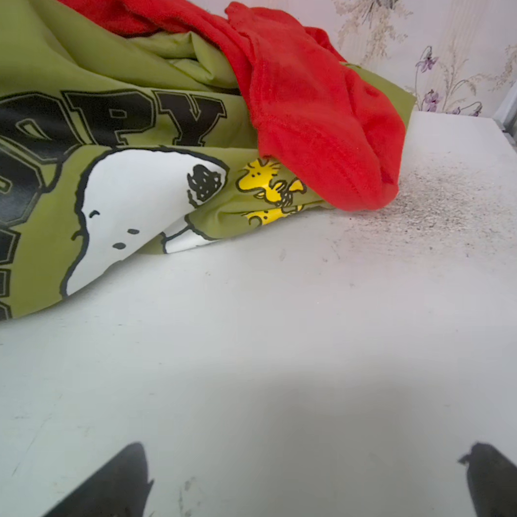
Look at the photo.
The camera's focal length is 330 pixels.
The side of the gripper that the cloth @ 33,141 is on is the left.
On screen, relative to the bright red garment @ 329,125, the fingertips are lower.
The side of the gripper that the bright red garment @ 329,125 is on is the right.
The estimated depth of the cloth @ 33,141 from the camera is 13.6 cm.
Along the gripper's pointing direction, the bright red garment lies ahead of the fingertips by 15.0 cm.
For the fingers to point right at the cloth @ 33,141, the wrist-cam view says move up.
